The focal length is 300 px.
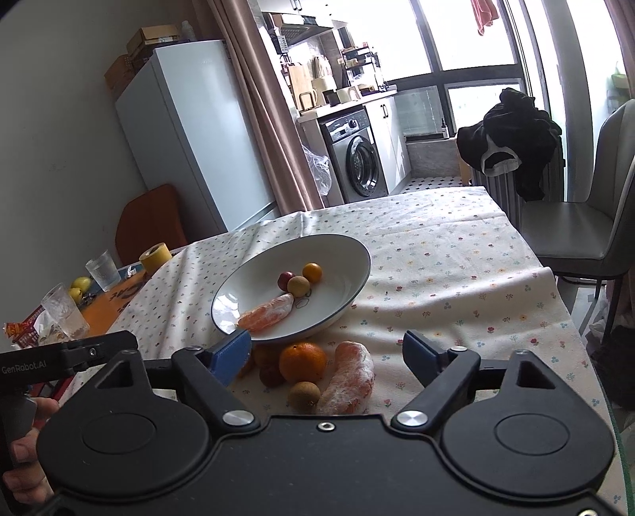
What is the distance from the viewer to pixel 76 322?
1.530 feet

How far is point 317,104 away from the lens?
5.981 feet

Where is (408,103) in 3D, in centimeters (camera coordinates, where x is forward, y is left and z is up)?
(251.2, -80.3, 153.5)

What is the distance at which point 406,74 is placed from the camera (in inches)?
91.98

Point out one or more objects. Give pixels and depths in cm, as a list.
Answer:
- plate (345,254): 38.2 cm
- worktop (456,278): 31.5 cm

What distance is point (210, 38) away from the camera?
102.4 centimetres

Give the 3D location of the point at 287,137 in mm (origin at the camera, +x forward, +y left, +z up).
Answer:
(1326, 182, 595)

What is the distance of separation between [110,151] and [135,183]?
9.01 inches

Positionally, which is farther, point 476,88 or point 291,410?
point 476,88

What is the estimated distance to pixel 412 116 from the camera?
2572mm

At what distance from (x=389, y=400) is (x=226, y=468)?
0.205m

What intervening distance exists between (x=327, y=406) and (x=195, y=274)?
42.9cm

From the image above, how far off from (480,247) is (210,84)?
1.204 metres

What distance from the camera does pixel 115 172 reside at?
1.161 meters

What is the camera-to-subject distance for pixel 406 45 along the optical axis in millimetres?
2142

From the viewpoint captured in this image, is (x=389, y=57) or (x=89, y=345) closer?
(x=89, y=345)

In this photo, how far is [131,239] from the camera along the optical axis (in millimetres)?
1181
